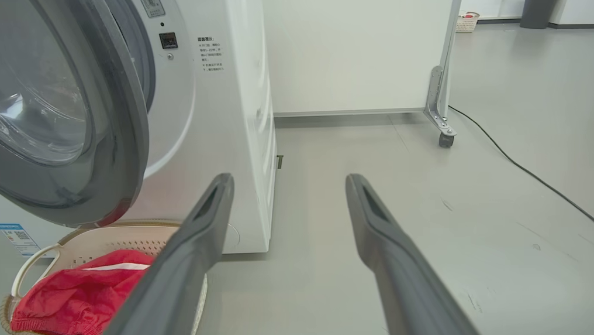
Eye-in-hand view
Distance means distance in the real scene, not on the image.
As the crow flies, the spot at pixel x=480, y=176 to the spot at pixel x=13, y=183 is 1.06m.
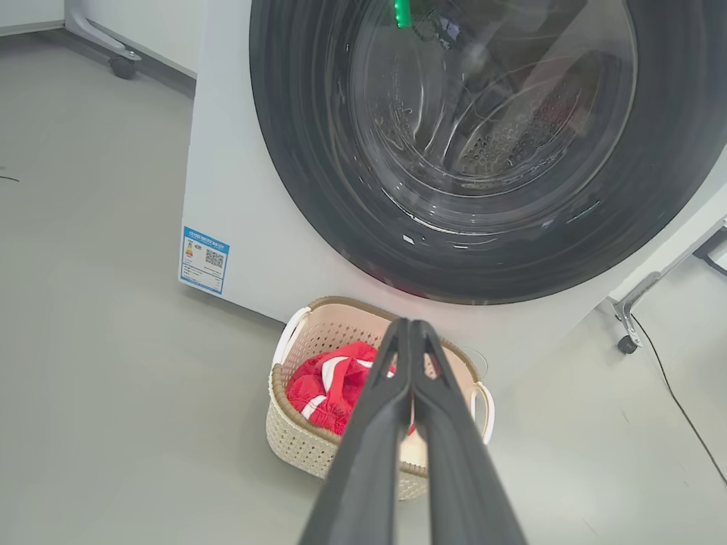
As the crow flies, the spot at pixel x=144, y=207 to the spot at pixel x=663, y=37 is 0.78m.
